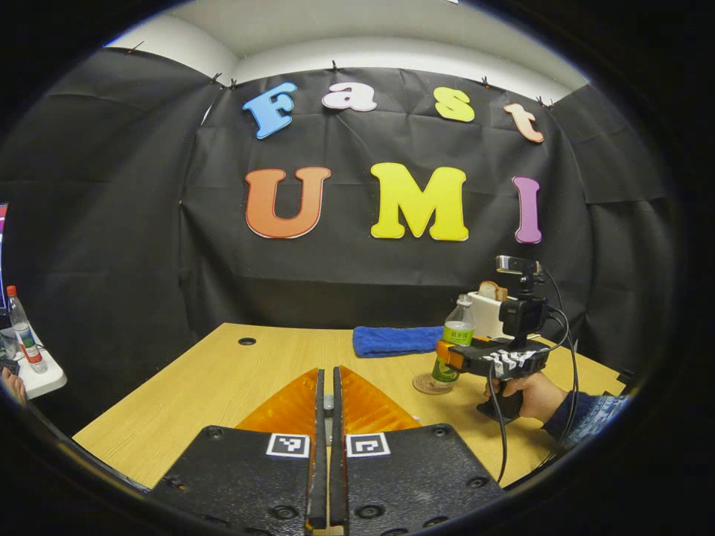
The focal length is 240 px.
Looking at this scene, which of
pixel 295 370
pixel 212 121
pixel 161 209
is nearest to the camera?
pixel 295 370

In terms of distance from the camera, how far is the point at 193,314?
0.707 m

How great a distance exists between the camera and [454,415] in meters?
0.315

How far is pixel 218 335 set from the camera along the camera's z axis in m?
0.589

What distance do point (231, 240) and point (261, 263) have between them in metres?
0.146

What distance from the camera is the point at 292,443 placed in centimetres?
5.7

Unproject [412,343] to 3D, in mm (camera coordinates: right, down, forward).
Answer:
(153, 229, 605)

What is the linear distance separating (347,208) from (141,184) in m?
0.729

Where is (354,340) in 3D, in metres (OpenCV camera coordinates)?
(-0.004, 0.231, 0.640)

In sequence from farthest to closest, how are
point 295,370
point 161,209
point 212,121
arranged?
point 212,121 > point 161,209 > point 295,370

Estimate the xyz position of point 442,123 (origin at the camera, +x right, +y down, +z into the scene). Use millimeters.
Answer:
(372, -663, 758)

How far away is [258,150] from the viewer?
768 millimetres

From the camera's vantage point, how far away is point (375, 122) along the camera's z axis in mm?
755

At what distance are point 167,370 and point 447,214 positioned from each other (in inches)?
36.76

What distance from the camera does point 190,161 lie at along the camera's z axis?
70.4cm

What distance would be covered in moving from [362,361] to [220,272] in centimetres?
58.3

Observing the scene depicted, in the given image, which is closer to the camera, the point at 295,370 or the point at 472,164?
the point at 295,370

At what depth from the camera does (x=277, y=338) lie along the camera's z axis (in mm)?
636

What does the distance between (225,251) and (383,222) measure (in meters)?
0.545

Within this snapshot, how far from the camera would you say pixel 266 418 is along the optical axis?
0.078 meters

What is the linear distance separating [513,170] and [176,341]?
59.12 inches

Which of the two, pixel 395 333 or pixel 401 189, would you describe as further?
pixel 401 189
